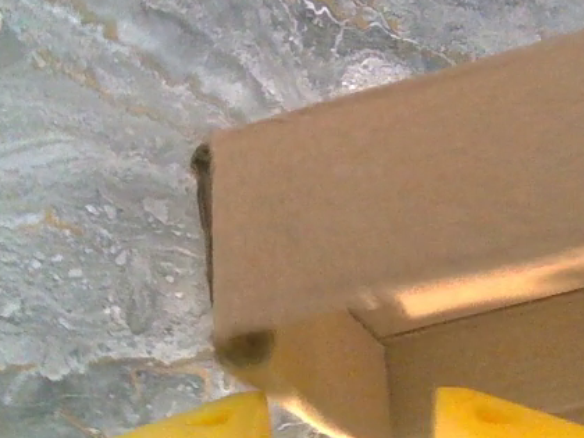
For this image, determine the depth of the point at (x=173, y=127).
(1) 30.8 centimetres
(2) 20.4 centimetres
2
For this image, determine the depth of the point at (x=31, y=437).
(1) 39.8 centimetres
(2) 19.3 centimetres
2
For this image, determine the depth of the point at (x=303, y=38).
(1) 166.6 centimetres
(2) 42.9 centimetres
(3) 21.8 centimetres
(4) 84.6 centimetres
3
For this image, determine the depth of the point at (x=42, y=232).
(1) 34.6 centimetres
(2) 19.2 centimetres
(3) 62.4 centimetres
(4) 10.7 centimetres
2
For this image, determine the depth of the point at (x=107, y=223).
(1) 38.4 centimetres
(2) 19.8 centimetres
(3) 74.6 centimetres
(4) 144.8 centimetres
2
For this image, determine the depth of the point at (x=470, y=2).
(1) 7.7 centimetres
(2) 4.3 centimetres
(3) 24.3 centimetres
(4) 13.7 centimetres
3
